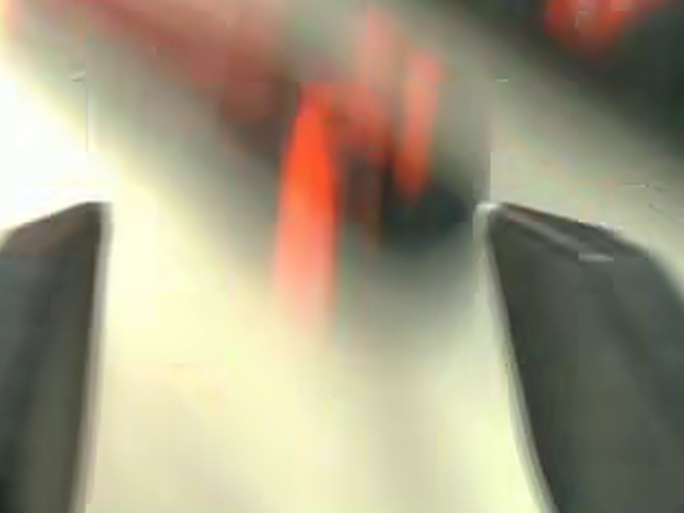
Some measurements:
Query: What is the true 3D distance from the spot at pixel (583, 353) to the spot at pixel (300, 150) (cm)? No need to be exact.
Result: About 10 centimeters
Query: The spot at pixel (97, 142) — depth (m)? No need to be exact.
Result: About 0.18 meters
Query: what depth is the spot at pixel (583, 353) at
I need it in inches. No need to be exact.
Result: About 3 inches
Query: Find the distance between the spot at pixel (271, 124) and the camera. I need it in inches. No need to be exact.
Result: About 7 inches
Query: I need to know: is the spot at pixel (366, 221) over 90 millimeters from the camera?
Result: Yes
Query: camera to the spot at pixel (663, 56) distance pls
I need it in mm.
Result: About 171 millimeters
